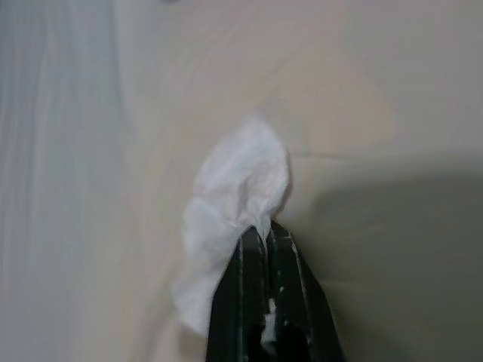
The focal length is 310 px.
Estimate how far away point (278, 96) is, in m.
0.120
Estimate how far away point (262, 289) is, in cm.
7.3
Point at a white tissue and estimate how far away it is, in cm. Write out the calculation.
Pixel: (242, 180)
Endpoints: (184, 324), (264, 123)
Apparent size = sqrt((264 - 184)^2 + (324 - 123)^2) = 216 px
True size: about 8.0 cm
Distance = focal length * true size / apparent size = 310 * 8.0 / 216 = 11.5 cm
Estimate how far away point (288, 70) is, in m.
0.118
